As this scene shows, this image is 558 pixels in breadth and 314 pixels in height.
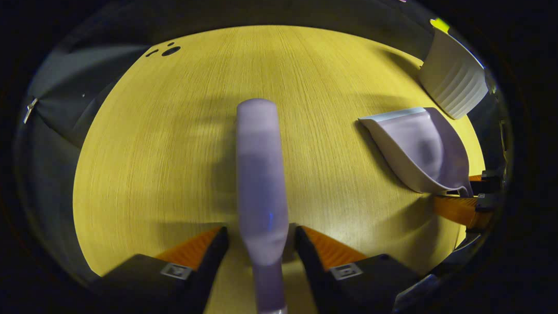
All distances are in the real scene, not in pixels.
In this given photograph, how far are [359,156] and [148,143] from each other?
24.1 cm

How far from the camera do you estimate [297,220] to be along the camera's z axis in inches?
5.24

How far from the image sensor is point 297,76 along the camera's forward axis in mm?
201

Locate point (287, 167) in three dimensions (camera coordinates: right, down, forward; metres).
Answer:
(0.007, 0.010, 0.150)

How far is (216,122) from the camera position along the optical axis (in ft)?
0.540

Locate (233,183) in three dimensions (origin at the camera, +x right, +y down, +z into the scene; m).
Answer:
(-0.040, 0.027, 0.141)

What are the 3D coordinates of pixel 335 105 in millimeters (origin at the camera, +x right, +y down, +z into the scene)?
(70, -70, 183)

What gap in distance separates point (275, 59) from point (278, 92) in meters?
0.088

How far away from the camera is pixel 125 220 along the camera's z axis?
0.115m

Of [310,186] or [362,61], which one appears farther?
[362,61]

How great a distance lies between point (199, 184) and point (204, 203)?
0.072 feet

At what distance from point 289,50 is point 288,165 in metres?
0.232

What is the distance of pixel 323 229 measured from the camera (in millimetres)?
131

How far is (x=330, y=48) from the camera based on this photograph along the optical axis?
0.247 meters

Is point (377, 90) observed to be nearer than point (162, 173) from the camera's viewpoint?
No

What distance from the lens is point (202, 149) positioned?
15.2 cm

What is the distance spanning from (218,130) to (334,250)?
0.516 ft

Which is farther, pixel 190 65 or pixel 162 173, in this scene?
pixel 190 65

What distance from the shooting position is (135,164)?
5.60 inches

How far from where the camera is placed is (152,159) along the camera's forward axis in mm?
146

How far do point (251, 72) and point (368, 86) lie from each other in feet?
0.578
